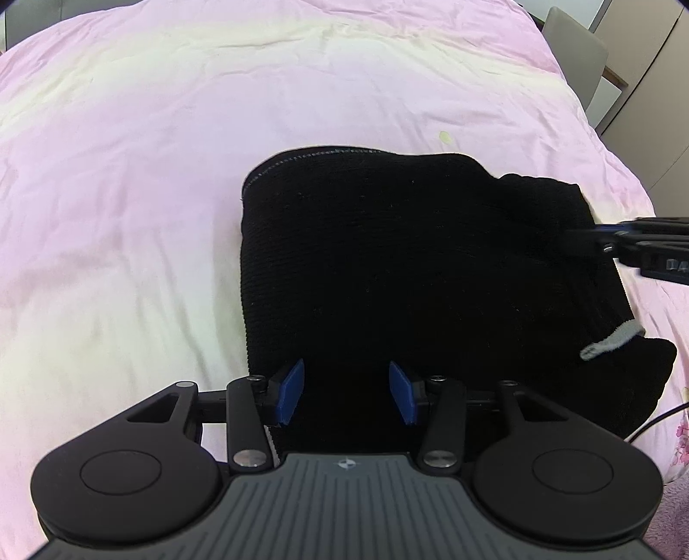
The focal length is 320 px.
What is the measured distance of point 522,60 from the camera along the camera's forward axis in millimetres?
580

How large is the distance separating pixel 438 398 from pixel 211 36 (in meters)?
0.555

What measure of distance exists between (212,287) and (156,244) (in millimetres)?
59

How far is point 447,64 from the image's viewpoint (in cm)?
45.3

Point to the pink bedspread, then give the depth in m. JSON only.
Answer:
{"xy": [128, 171], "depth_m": 0.228}

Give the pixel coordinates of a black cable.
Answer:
(660, 418)

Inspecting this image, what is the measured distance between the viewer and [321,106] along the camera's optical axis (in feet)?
1.011

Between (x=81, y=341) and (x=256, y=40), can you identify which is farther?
(x=256, y=40)

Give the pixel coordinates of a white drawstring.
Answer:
(612, 345)

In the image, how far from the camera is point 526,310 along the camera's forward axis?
176 mm

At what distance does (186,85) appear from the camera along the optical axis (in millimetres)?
299

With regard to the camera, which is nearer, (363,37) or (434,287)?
(434,287)

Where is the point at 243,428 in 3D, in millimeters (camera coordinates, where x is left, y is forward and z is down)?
(25, 70, 36)

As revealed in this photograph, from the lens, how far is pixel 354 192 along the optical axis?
163 millimetres

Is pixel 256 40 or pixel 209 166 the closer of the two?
pixel 209 166

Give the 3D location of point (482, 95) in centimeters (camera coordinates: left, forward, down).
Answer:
(-21.5, 41.3, -29.0)

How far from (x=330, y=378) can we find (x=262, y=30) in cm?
52.7

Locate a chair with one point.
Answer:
[574, 46]

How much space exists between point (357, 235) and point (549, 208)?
6.00 inches

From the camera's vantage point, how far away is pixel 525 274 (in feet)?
0.601

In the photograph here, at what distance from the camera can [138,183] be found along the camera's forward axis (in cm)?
22.4
